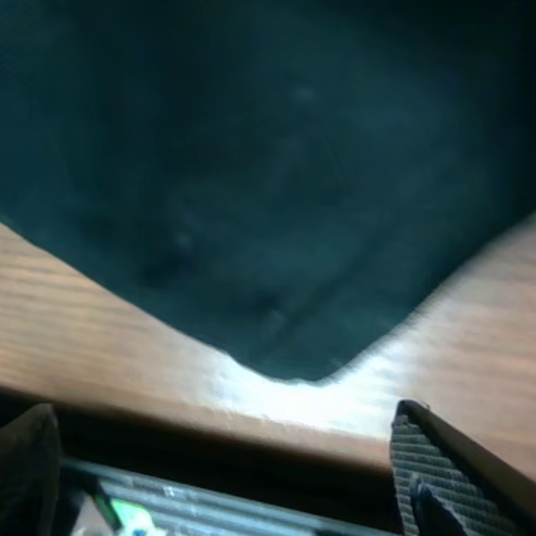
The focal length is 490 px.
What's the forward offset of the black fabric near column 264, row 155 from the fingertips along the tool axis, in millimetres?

Something like 22 millimetres.

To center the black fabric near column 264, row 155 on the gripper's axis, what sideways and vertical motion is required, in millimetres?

Move the gripper 8 millimetres right and 52 millimetres up.

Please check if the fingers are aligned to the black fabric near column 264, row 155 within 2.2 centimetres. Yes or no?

No

